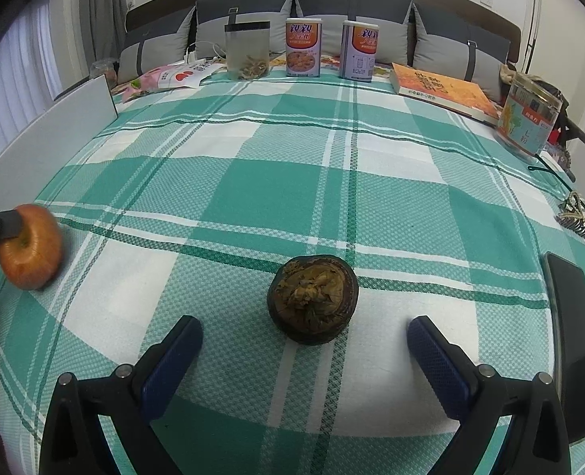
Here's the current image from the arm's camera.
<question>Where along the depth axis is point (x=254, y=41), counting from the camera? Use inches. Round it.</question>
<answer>About 13 inches from the camera.</answer>
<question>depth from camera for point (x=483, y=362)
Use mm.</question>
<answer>It's roughly 88 millimeters from the lens.</answer>
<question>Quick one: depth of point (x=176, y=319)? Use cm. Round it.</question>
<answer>About 11 centimeters.</answer>
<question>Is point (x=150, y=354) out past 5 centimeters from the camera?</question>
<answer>yep</answer>
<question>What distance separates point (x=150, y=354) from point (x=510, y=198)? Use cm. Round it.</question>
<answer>Estimated: 30 centimeters.</answer>
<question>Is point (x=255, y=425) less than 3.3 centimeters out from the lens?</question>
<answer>nope</answer>
